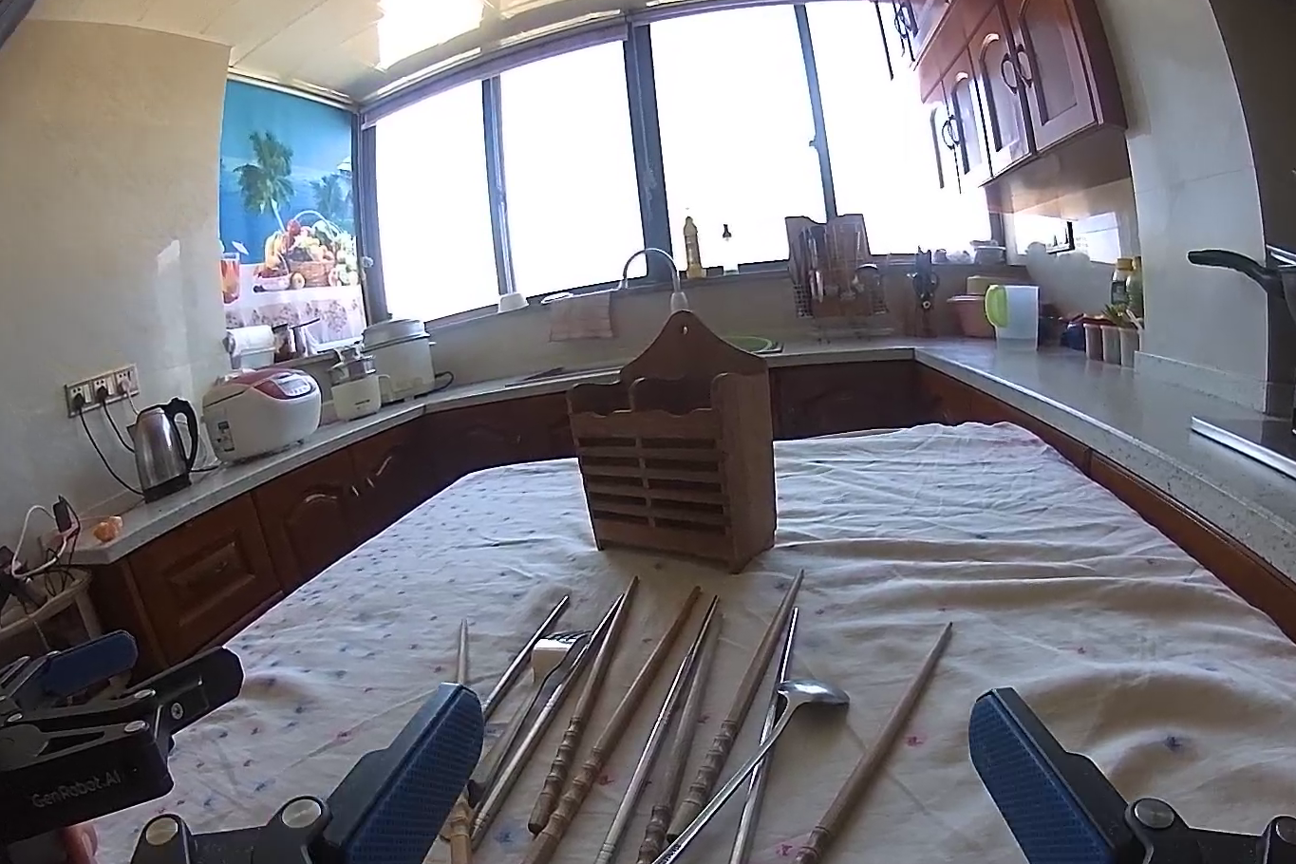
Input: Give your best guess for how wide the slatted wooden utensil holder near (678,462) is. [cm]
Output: about 15.8 cm
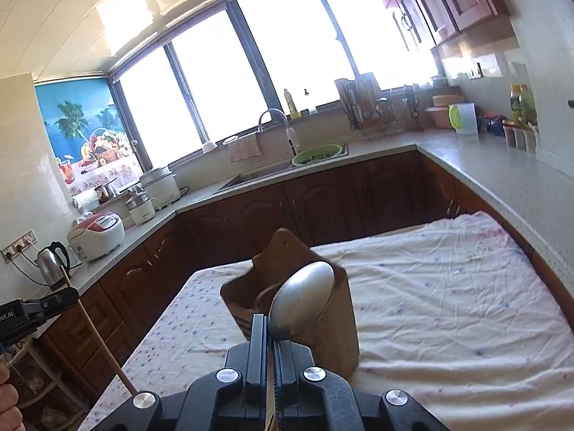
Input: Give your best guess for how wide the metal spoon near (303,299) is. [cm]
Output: about 2.1 cm
